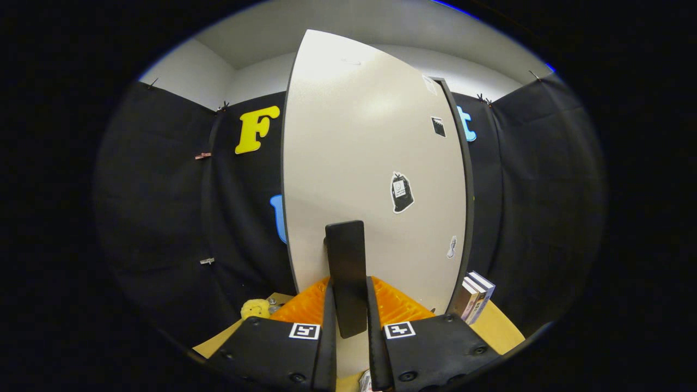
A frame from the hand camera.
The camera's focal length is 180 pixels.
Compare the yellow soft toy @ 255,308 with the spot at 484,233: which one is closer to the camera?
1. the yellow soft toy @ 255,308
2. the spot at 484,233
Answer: 1. the yellow soft toy @ 255,308
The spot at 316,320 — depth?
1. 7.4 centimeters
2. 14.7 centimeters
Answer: 1. 7.4 centimeters
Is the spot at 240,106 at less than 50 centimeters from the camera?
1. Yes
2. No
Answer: 2. No
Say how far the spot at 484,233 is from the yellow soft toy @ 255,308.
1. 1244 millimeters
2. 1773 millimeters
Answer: 1. 1244 millimeters
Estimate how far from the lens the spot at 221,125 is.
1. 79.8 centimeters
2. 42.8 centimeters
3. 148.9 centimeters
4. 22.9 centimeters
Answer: 1. 79.8 centimeters
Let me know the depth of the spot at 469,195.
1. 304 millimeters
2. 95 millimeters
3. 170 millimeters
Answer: 1. 304 millimeters
